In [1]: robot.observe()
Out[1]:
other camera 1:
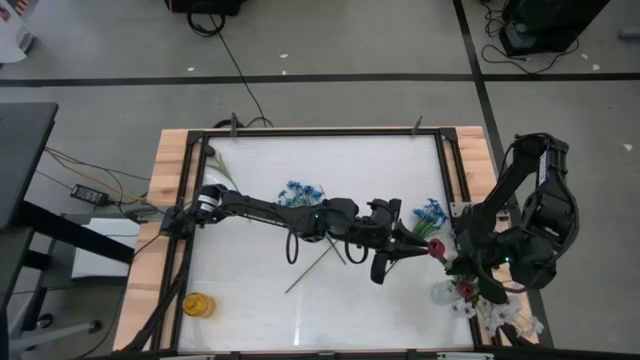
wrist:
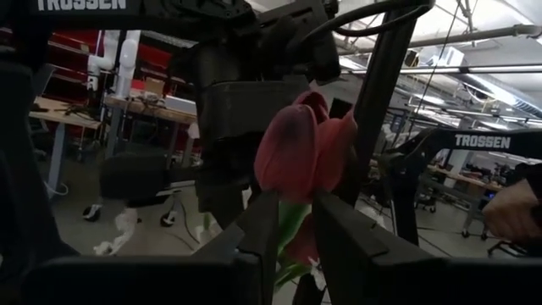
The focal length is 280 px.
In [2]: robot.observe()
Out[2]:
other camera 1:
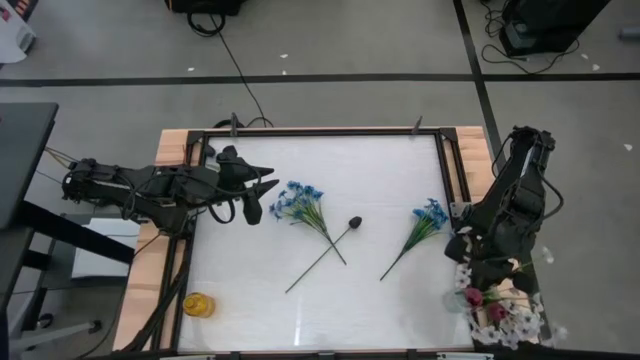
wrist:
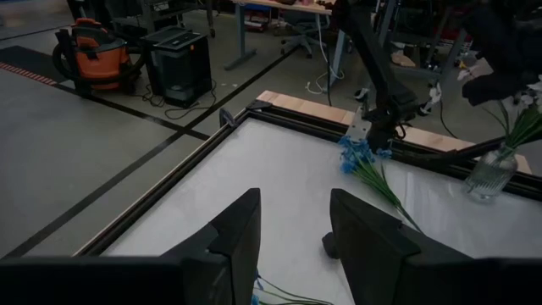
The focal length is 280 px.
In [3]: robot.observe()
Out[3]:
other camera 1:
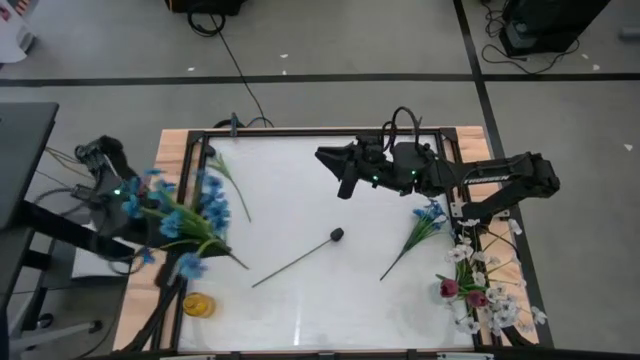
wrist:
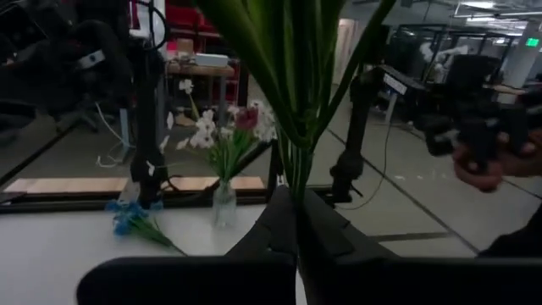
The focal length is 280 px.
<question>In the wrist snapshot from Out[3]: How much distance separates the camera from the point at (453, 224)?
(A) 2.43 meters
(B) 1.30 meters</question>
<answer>A</answer>
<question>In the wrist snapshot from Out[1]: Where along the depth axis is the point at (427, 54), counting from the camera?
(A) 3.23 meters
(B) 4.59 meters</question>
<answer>B</answer>
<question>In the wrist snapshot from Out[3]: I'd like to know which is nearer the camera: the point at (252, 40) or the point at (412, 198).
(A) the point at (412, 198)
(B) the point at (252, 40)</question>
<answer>B</answer>
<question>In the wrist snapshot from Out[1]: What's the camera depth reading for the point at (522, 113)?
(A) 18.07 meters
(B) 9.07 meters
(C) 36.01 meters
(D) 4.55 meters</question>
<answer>D</answer>
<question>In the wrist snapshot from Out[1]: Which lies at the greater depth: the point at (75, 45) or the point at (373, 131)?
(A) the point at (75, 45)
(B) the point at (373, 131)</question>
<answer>A</answer>
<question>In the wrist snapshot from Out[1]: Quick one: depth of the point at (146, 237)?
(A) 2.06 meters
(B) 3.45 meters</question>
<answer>A</answer>
